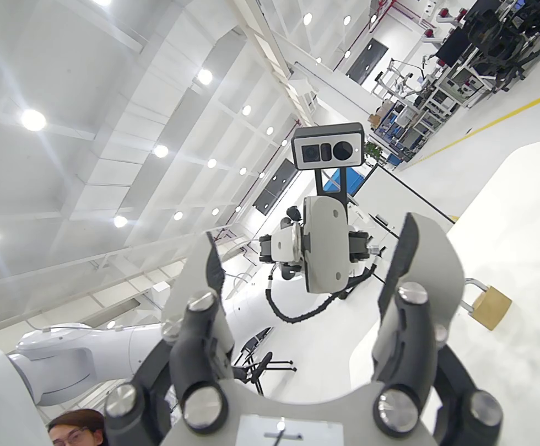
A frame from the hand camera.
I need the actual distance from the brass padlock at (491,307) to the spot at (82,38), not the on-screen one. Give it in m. 3.34
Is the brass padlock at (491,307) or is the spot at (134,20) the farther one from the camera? spot at (134,20)
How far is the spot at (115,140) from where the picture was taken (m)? 3.18
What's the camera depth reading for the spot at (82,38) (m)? 2.36
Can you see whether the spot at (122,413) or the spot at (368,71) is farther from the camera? spot at (368,71)
